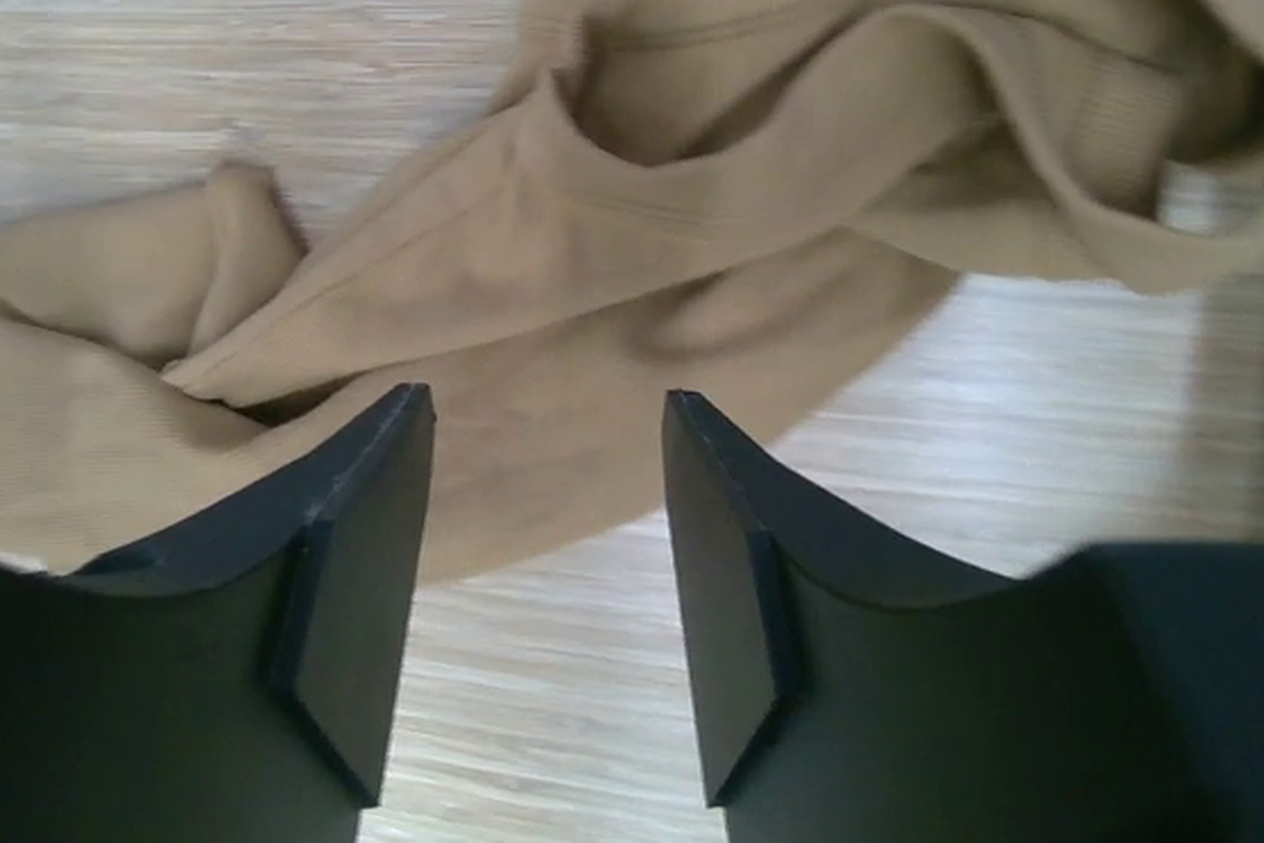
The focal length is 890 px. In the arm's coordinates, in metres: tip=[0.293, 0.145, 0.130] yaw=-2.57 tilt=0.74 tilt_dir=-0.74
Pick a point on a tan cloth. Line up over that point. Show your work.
Tan cloth: pixel (753, 146)
Where the gripper would land: (626, 313)
Gap right in the image ≈ 0.032 m
Gap up in the image ≈ 0.044 m
Image right, in the arm's axes = (cos(yaw), sin(yaw)) = (cos(-2.57), sin(-2.57)) = (-0.841, -0.541)
Image up, in the arm's axes = (-sin(yaw), cos(yaw)) = (0.541, -0.841)
Move = gap right * image right + gap up * image up = 0.032 * (-0.841, -0.541) + 0.044 * (0.541, -0.841) = (-0.003, -0.054) m
Goal = tip + move = (0.293, 0.145) + (-0.003, -0.054) = (0.290, 0.091) m
Length of the move = sqrt((-0.003)^2 + (-0.054)^2) = 0.054 m
Lined up before the move (within 0.02 m)? 0.054 >= 0.02, so no
